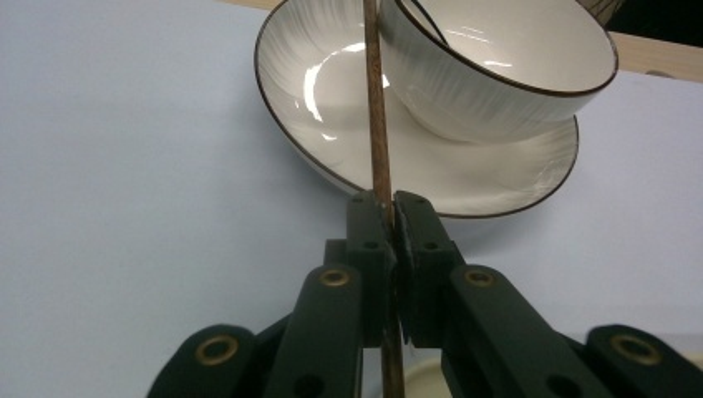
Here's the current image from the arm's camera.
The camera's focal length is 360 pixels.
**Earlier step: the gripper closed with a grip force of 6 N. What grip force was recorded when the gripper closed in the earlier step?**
6 N

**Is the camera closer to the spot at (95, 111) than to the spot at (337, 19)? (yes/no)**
Yes.

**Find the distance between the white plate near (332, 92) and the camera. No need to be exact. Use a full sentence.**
The distance from the camera to the white plate near (332, 92) is 21 centimeters.

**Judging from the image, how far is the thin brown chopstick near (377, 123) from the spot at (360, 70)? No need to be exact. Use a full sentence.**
The real-world distance between the thin brown chopstick near (377, 123) and the spot at (360, 70) is approximately 11 centimeters.

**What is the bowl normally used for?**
holding food

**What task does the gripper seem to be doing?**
handling a thin brown stick near dishes

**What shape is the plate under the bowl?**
round

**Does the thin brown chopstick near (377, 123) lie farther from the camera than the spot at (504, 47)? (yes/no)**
No.

